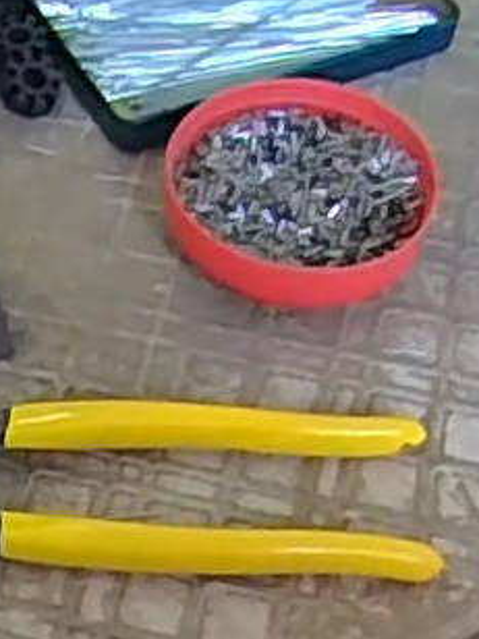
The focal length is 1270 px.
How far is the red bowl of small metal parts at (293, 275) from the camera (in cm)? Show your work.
Edges: (162, 192), (440, 192)
Real size ≈ 8.3 cm
Size in pixels = 440 - 162 = 278 px
Depth = focal length · real size / size in pixels = 1270 · 8.3 / 278 = 37.9 cm
